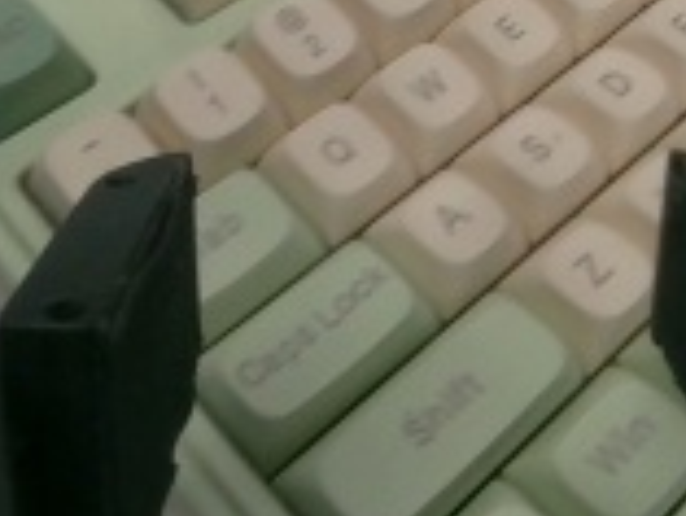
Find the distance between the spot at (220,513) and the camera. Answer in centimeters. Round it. 12 cm.
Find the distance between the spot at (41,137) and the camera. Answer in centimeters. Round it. 14 cm.
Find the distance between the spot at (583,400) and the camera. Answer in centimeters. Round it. 13 cm.
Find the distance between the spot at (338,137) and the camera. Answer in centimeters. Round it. 14 cm.
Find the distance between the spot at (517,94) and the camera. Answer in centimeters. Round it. 15 cm.
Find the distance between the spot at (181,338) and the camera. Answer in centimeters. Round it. 9 cm.
